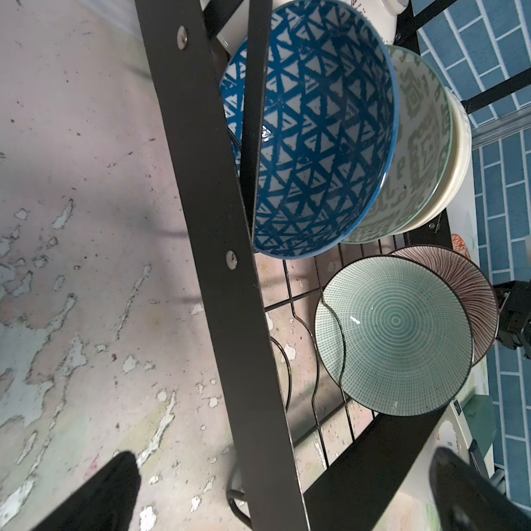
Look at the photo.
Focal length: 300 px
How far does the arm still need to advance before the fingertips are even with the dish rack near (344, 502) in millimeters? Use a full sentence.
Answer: The dish rack near (344, 502) lies ahead of the gripper tips, along the gripper axis, by 52 millimetres.
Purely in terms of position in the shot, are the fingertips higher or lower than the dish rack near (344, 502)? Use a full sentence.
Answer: In the shot, the fingertips appear higher than the dish rack near (344, 502).
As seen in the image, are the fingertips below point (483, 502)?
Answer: No.
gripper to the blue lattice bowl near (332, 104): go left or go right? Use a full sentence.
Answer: With the gripper as reference, the blue lattice bowl sits to the right.
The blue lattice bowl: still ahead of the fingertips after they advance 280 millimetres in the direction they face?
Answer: No
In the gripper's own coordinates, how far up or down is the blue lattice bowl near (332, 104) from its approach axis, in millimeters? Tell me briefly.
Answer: Move the gripper 101 millimetres up.
